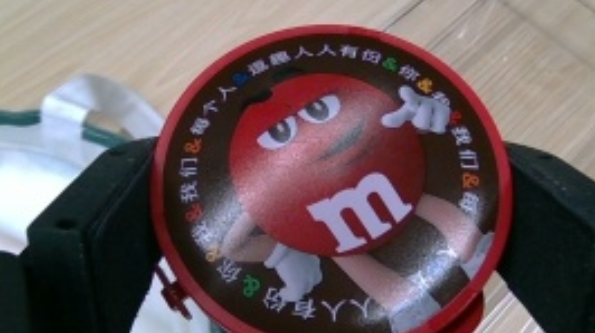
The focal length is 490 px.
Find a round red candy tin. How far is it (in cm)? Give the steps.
Position in the image: (329, 182)
Edge pixels: (153, 194), (511, 194)
Apparent size = 511 − 153 = 358 px
Real size ≈ 6.6 cm
Distance from the camera = focal length × real size / apparent size = 490 × 6.6 / 358 = 9.0 cm
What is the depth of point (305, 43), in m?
0.10
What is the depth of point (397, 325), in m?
0.08
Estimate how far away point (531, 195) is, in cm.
8.7
